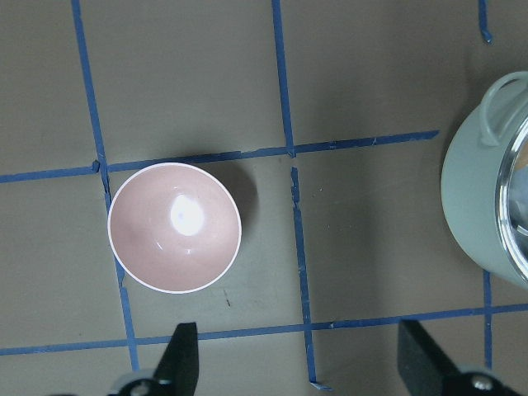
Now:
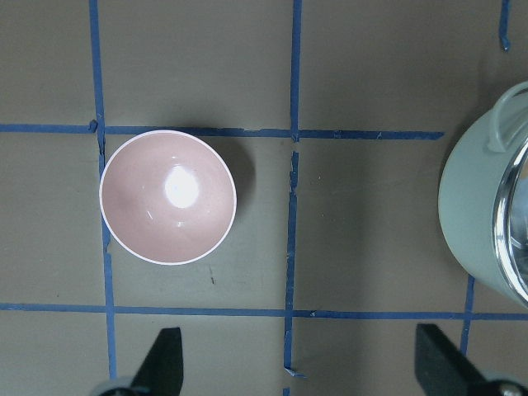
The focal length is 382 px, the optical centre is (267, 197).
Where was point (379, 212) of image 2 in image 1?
[384, 216]
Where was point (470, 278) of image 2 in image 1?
[485, 272]
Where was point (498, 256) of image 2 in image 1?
[505, 245]
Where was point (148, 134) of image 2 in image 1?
[149, 168]
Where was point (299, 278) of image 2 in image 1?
[313, 291]
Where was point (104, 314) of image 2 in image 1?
[126, 347]
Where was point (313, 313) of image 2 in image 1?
[331, 324]
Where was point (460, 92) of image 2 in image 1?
[449, 89]
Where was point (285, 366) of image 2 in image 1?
[310, 381]
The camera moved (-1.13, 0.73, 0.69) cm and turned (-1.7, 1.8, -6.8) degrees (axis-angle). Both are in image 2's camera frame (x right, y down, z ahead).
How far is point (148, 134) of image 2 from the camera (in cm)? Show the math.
Match in image 1: (149, 168)
Lens distortion: small
Without the rotation = (149, 168) rotated by (1.7, -1.8, 6.8) degrees = (140, 142)
Disparity in x = 140 - 148 = -8 px, too small to triangulate
Estimated depth ≈ 40.4 cm
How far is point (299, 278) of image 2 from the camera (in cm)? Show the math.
Match in image 1: (313, 291)
Lens distortion: small
Without the rotation = (313, 291) rotated by (1.7, -1.8, 6.8) degrees = (290, 283)
Disparity in x = 290 - 299 = -9 px, too small to triangulate
Estimated depth ≈ 50.2 cm
